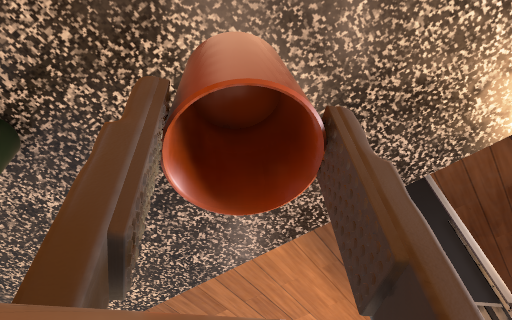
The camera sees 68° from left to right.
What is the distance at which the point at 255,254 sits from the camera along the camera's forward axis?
2.253ft

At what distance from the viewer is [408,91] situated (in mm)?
506

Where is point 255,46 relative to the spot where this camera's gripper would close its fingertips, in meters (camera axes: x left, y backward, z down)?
(-0.004, 0.001, -0.023)

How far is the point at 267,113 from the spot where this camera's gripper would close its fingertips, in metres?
0.033

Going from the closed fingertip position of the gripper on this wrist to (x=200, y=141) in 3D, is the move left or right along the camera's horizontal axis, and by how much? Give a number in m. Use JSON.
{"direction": "left", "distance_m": 0.019}

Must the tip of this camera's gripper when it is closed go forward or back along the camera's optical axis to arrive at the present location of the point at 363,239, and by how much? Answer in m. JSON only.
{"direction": "back", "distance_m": 0.049}

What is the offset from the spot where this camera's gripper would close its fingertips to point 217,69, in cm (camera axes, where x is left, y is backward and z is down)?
(0.8, 2.4, -0.9)

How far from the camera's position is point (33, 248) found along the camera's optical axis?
2.114ft

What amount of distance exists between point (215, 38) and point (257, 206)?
7.1 cm

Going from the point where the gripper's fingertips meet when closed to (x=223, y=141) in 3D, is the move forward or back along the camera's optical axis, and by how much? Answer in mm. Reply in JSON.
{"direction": "forward", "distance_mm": 26}

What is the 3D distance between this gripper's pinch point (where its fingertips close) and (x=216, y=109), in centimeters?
3.1

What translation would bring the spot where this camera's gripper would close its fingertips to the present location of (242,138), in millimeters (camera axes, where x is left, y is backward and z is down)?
(2, -30, 10)

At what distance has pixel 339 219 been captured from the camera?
0.110m

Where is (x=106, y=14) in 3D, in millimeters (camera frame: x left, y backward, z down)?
(169, -426, -164)

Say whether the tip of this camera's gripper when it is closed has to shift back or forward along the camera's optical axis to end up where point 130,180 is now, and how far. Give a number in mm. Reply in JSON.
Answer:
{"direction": "back", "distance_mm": 62}

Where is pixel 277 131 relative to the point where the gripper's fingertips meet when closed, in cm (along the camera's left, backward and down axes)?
(-1.4, -2.1, 0.8)

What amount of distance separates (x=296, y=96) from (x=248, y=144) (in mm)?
59

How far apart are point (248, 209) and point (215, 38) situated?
0.071 meters

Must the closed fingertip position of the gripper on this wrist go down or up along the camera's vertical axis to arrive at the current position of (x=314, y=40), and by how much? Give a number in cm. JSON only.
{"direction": "up", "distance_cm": 12.5}

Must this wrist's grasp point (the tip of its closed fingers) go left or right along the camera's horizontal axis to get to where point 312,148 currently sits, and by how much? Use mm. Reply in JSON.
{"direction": "right", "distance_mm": 25}
